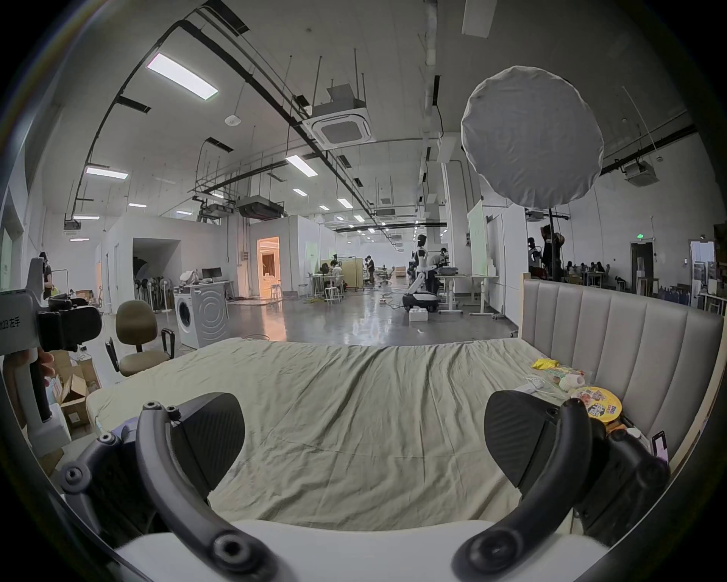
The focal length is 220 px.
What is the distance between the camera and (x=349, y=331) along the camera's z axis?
333.7 centimetres

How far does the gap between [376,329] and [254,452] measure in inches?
117.99

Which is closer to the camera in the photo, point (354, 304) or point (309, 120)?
point (309, 120)

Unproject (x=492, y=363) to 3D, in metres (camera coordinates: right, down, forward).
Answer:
(0.577, 0.323, 0.817)

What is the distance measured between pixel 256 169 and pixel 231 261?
143.78 inches

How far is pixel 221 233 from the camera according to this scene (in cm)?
686.6

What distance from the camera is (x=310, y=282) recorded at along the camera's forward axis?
295.52 inches

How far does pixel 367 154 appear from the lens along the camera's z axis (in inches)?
251.61

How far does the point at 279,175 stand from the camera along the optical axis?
6.725 meters

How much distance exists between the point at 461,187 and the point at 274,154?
19.215 ft

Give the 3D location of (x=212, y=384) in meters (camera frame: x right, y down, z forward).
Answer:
(-0.632, 0.391, 0.699)

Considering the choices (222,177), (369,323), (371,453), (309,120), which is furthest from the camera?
(222,177)

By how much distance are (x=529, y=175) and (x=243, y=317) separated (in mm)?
5456

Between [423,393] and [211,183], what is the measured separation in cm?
903.0

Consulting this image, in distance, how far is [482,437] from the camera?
1.370 feet

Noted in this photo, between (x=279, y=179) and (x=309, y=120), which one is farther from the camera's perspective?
(x=279, y=179)

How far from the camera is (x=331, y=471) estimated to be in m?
0.366

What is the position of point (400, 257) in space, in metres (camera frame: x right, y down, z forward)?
(1.331, -1.205, 7.604)

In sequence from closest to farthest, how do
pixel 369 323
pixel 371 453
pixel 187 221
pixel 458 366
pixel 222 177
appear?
pixel 371 453, pixel 458 366, pixel 369 323, pixel 187 221, pixel 222 177

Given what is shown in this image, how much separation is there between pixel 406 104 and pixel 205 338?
6.466 metres

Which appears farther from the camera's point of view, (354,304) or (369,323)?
(354,304)

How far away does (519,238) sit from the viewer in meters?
2.352

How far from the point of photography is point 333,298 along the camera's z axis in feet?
20.215
